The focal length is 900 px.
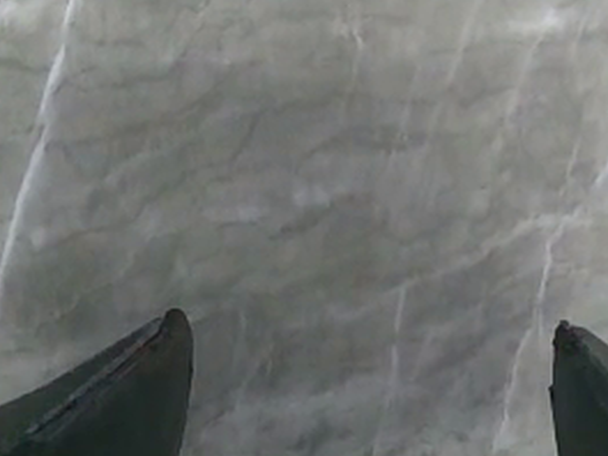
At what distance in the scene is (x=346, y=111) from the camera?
0.167m

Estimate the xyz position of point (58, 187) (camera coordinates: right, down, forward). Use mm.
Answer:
(-40, -7, 155)

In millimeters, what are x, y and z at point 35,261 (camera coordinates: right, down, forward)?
(-44, 6, 156)

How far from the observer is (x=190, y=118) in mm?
159

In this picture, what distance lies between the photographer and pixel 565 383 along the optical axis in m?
0.137

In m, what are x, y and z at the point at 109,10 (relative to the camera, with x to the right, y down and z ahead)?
(-0.031, -0.036, 0.152)

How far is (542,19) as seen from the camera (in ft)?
0.576

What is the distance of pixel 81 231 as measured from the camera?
0.516ft

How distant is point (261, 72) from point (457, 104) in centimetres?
3.9

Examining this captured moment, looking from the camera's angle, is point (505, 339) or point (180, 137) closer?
point (180, 137)

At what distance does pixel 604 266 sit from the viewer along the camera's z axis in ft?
0.626

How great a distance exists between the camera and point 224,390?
170 mm

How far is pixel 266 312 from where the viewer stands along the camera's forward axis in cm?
17.0

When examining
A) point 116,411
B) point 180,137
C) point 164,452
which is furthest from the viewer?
point 180,137

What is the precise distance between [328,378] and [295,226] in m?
0.031

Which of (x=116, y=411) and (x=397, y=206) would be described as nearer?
(x=116, y=411)

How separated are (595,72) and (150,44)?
0.294ft

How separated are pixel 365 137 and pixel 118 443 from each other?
77 millimetres

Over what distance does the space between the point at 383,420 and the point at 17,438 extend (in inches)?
3.86

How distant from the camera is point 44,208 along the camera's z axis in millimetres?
155

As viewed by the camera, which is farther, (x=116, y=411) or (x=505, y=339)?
(x=505, y=339)

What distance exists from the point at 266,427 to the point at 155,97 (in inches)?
2.56

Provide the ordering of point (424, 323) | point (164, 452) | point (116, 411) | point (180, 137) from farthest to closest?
point (424, 323) → point (180, 137) → point (164, 452) → point (116, 411)
